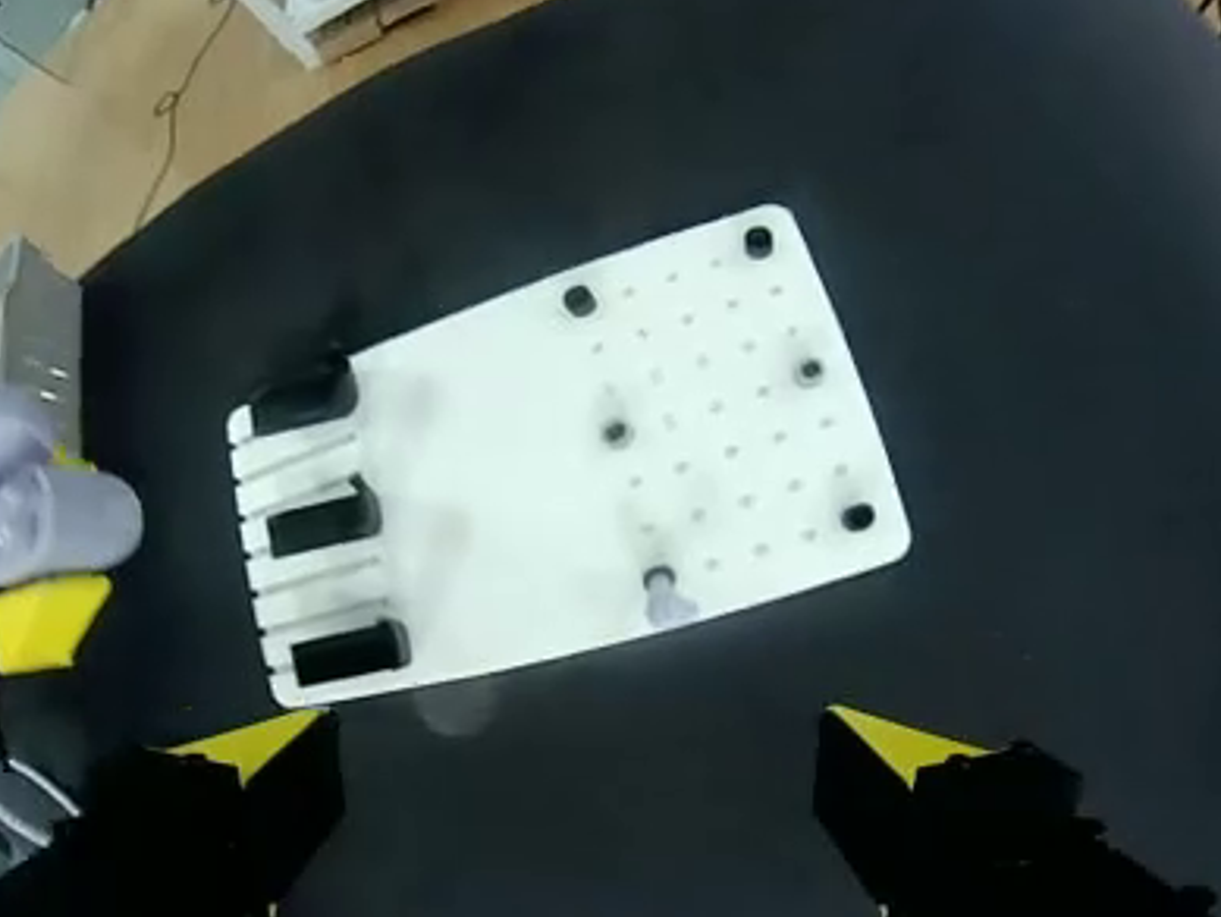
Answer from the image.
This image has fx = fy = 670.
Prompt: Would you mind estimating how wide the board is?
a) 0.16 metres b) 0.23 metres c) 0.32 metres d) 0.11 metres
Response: a)

